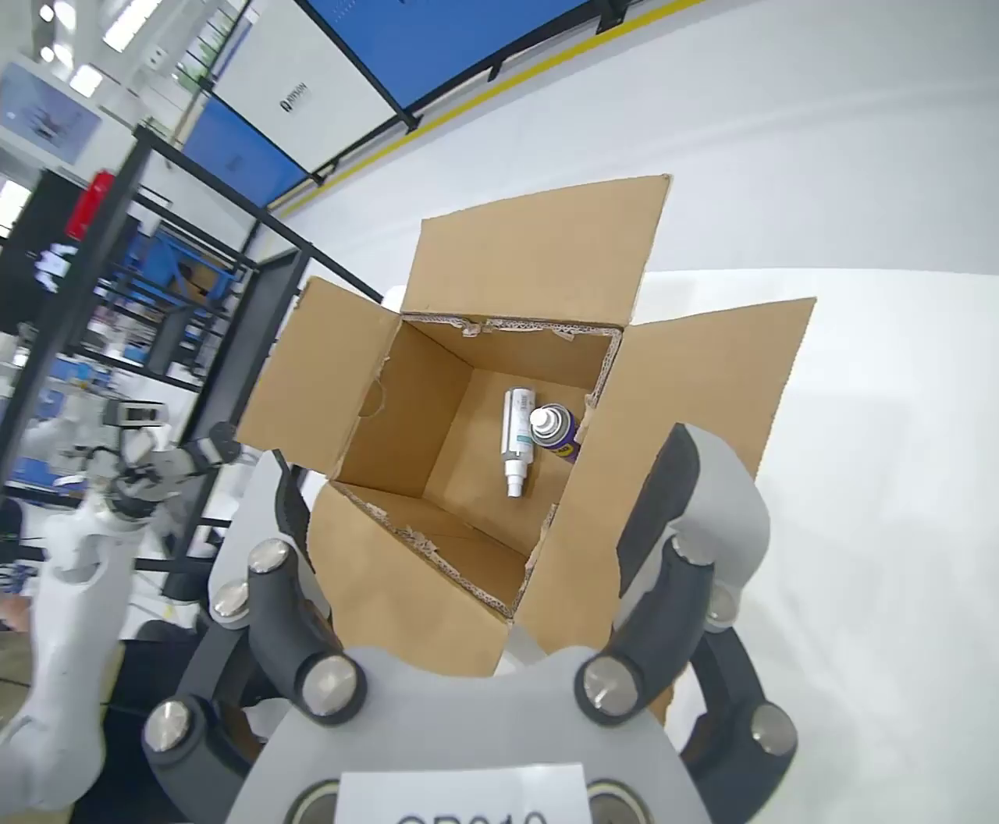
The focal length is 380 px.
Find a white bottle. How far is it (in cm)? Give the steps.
Position in the image: (514, 437)
Edges: (517, 498), (518, 387)
Size in pixels = √((518 - 517)² + (498 - 387)²) = 111 px
Real size ≈ 13.5 cm
Depth = focal length · real size / size in pixels = 380 · 13.5 / 111 = 46.2 cm
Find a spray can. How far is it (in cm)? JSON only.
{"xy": [557, 431], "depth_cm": 39.5}
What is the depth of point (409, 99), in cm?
245.8
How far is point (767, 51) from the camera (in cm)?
113.6
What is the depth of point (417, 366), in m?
0.515
